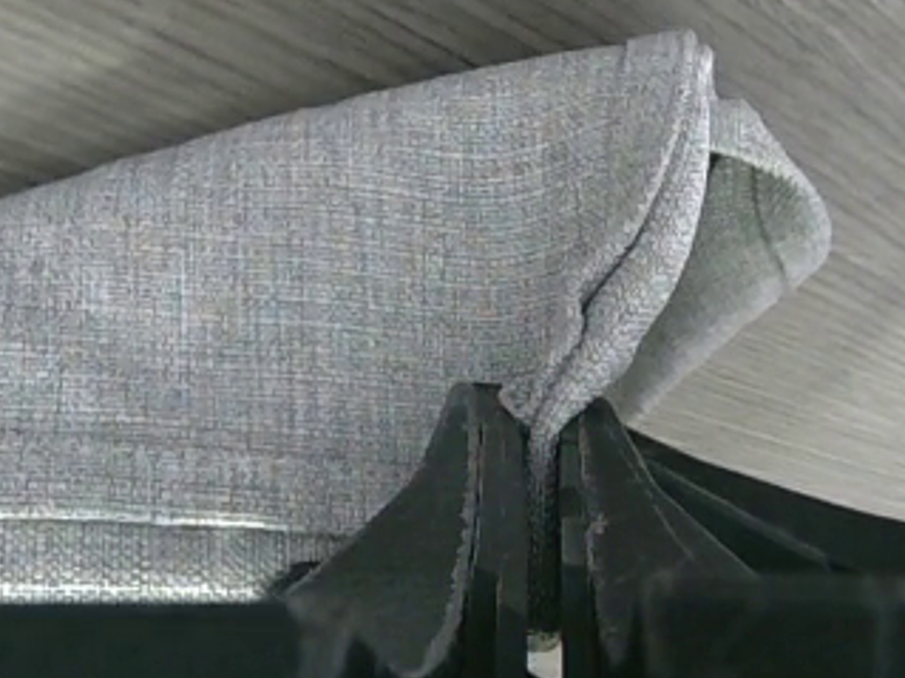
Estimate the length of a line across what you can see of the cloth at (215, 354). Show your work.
Physical span ≈ 6.1 cm
Edge pixels: (159, 154), (277, 571)
Span in pixels = √((277 − 159)² + (571 − 154)²) = 433 px
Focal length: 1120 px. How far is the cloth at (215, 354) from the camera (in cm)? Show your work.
Depth = focal length × physical span / span in pixels = 1120 × 6.1 / 433 = 15.8 cm
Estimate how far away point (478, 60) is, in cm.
18.1
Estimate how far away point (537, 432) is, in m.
0.13
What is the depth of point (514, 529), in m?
0.10
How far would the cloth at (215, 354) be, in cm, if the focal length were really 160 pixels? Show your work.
Depth = focal length × physical span / span in pixels = 160 × 6.1 / 433 = 2.3 cm
